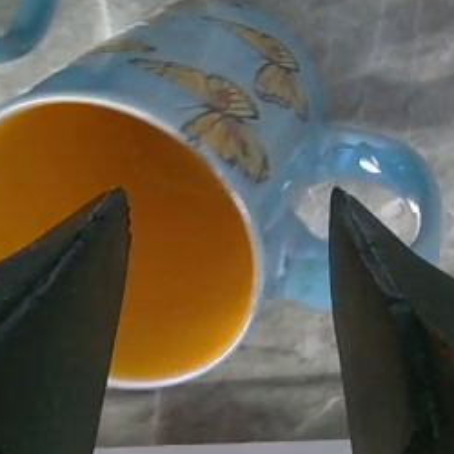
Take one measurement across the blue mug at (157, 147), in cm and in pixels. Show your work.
True span ≈ 8.5 cm
Endpoints: (106, 42), (247, 328)
Span in pixels = √((247 − 106)² + (328 − 42)²) = 319 px
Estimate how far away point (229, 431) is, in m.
0.342
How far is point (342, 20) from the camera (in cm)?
26.0
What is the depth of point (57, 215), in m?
0.218
